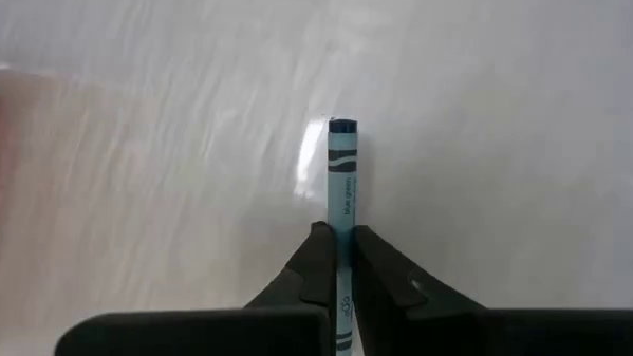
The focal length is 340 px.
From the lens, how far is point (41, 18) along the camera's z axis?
12.3cm

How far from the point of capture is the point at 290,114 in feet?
0.365

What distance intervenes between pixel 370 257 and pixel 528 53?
3.11 inches

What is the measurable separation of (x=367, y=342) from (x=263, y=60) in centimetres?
8.9

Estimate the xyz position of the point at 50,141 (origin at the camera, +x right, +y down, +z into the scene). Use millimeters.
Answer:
(-96, -13, 120)

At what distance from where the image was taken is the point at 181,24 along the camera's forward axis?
0.117 metres

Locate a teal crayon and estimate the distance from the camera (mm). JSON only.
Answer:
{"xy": [342, 189], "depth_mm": 100}

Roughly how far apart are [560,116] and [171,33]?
0.127m

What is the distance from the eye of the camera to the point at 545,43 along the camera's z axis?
0.103m

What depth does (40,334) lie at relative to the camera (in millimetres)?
118

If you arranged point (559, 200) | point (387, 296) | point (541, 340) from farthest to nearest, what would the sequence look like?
point (559, 200) → point (387, 296) → point (541, 340)

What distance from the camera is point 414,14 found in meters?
0.107

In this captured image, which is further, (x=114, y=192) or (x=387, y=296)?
(x=114, y=192)

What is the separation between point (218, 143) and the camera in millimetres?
113

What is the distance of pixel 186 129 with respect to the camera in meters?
0.114

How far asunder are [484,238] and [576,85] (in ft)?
0.172

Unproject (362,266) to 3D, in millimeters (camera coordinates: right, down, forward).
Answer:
(11, 21, 82)

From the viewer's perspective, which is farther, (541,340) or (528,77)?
(528,77)
